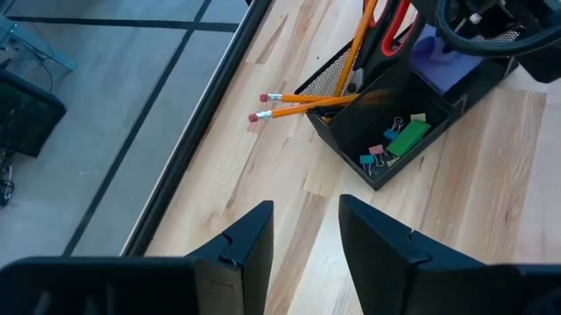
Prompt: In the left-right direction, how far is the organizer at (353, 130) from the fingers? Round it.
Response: Right 7 centimeters.

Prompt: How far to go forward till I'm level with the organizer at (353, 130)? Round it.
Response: 20 centimeters.

